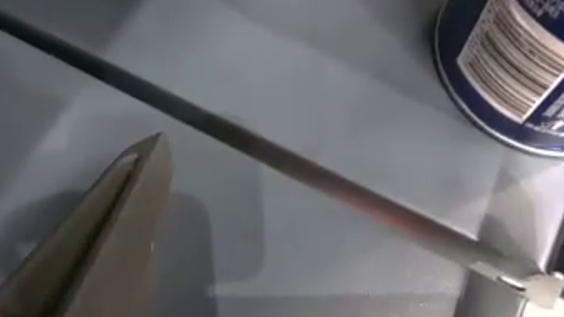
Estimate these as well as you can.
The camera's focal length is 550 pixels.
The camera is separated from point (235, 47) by 16.8 cm.
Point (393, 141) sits 15.5 cm from the camera.
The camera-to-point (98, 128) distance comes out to 15.9 cm.
